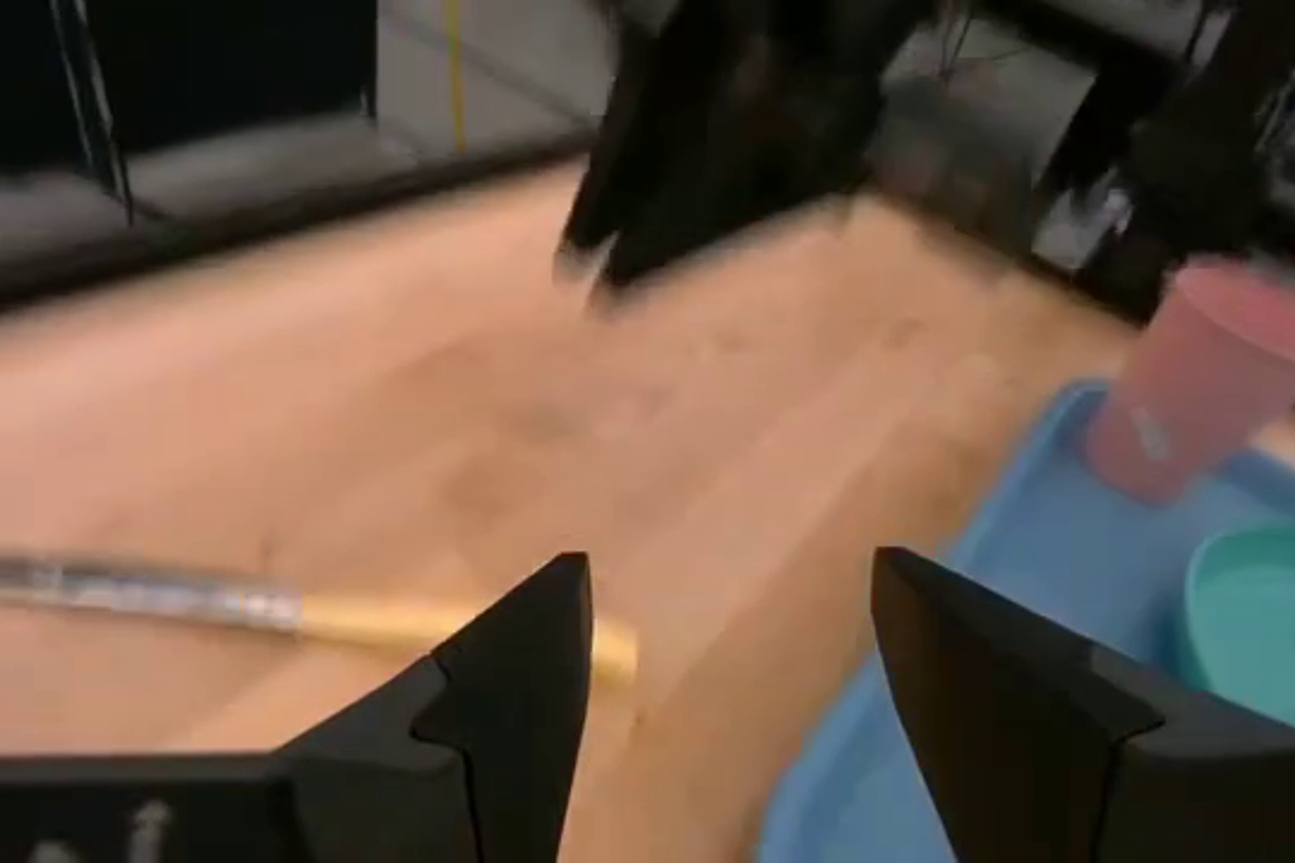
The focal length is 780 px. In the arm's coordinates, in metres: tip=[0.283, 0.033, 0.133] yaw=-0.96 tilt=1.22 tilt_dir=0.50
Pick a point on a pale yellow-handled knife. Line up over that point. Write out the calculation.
Pale yellow-handled knife: at (32, 578)
Spot straight below the gripper: below the image
Error right in the image ≈ -0.163 m
Error up in the image ≈ 0.079 m
Image right, in the arm's axes = (cos(yaw), sin(yaw)) = (cos(-0.96), sin(-0.96)) = (0.574, -0.819)
Image up, in the arm's axes = (-sin(yaw), cos(yaw)) = (0.819, 0.574)
Move = error right × image right + error up × image up = -0.163 × (0.574, -0.819) + 0.079 × (0.819, 0.574) = (-0.029, 0.179) m
New position = tip + move = (0.283, 0.033) + (-0.029, 0.179) = (0.254, 0.212) m
Distance to move = √((-0.029)² + 0.179²) = 0.181 m
Lined up before the move (within 0.02 m)? 0.181 ≥ 0.02, so no
